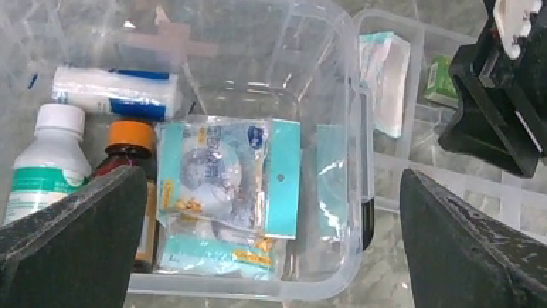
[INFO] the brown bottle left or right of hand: left
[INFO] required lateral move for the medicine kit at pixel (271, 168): left
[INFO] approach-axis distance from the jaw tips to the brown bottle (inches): 5.3
